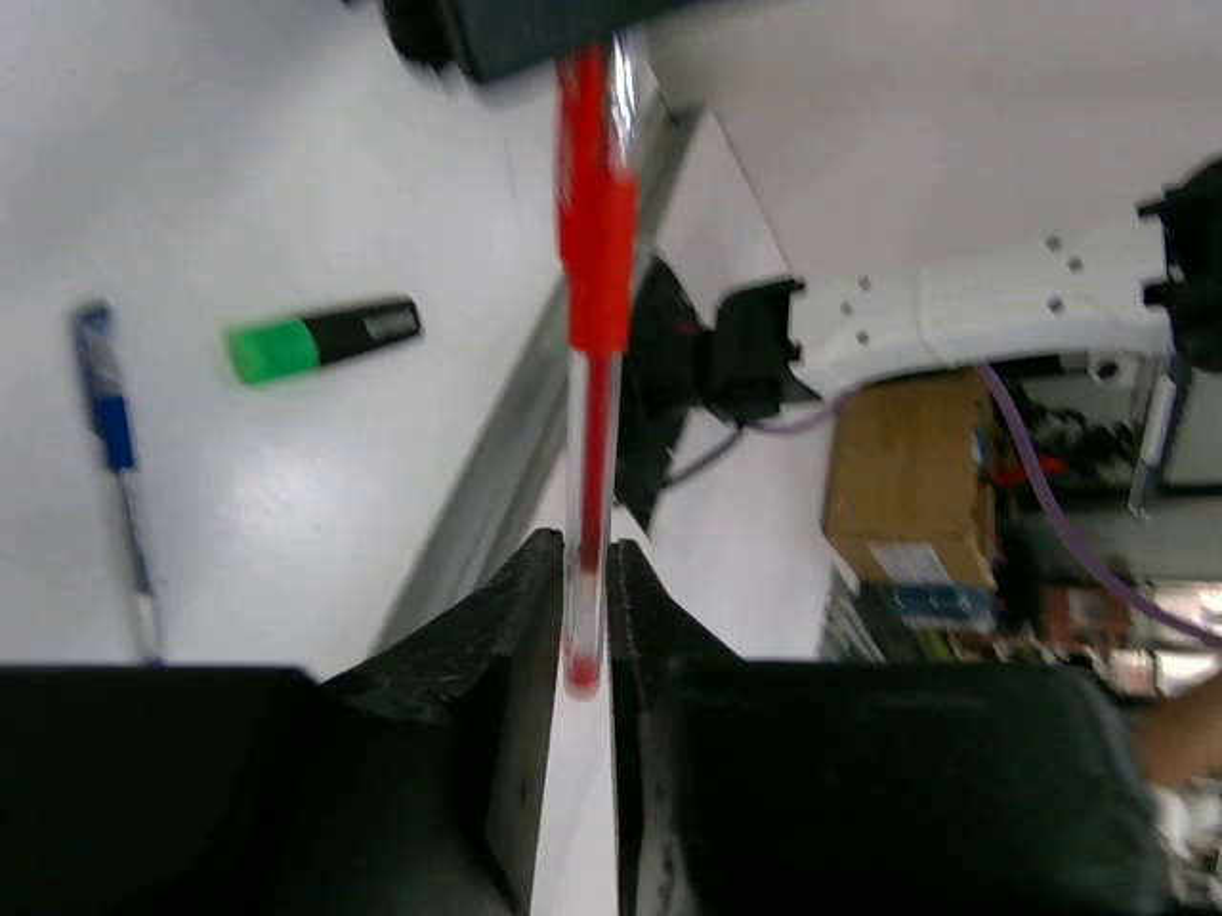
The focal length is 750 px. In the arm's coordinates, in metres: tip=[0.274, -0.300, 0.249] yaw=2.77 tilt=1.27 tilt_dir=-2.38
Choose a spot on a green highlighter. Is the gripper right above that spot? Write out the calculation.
Green highlighter: pixel (294, 344)
Spot straight below the gripper: (580, 548)
Gap right in the picture ≈ 0.056 m, ignoring height (the point only appears left of the landing spot because of the viewpoint)
Gap up in the picture ≈ 0.100 m
Picture right, in the arm's axes = (cos(yaw), sin(yaw)) = (cos(2.77), sin(2.77)) = (-0.932, 0.363)
Picture up, in the arm's axes = (-sin(yaw), cos(yaw)) = (-0.363, -0.932)
Move = gap right × picture right + gap up × picture up = 0.056 × (-0.932, 0.363) + 0.100 × (-0.363, -0.932) = (-0.088, -0.073) m
Goal = tip + move = (0.274, -0.300) + (-0.088, -0.073) = (0.186, -0.373) m
Distance to move = √((-0.088)² + (-0.073)²) = 0.114 m
Lined up (within 0.02 m)? 0.114 ≥ 0.02, so no
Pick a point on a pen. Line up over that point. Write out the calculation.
Pen: pixel (90, 323)
Spot straight below the gripper: (580, 548)
Gap right in the picture ≈ -0.020 m
Gap up in the picture ≈ 0.090 m
Picture right, in the arm's axes = (cos(yaw), sin(yaw)) = (cos(2.77), sin(2.77)) = (-0.932, 0.363)
Picture up, in the arm's axes = (-sin(yaw), cos(yaw)) = (-0.363, -0.932)
Move = gap right × picture right + gap up × picture up = -0.020 × (-0.932, 0.363) + 0.090 × (-0.363, -0.932) = (-0.014, -0.091) m
Goal = tip + move = (0.274, -0.300) + (-0.014, -0.091) = (0.260, -0.391) m
Distance to move = √((-0.014)² + (-0.091)²) = 0.092 m
Lined up before the move (within 0.02 m)? 0.092 ≥ 0.02, so no
